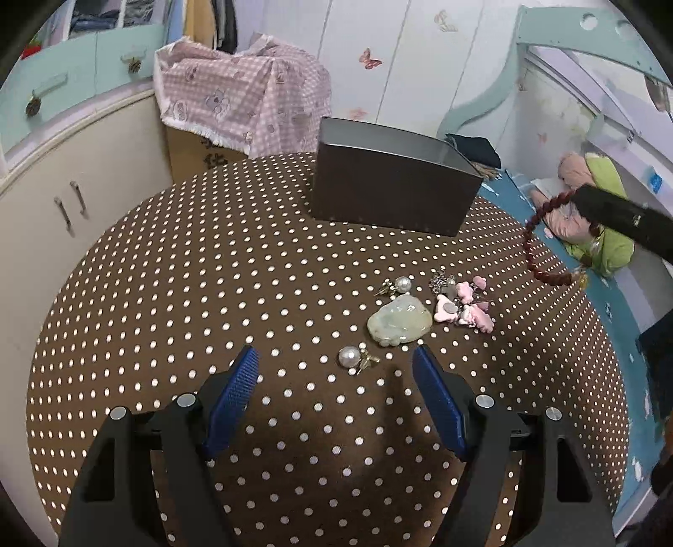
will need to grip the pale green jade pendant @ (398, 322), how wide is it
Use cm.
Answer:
It measures about 2.8 centimetres.
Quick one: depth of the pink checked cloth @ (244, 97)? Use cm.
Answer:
Roughly 59.4 centimetres.
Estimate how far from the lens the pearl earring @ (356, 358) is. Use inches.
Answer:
I'd estimate 5.2 inches.
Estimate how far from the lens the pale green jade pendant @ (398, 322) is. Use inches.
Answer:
Roughly 5.8 inches.
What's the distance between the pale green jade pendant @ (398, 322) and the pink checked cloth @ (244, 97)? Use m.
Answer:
Roughly 0.789 metres in a straight line.
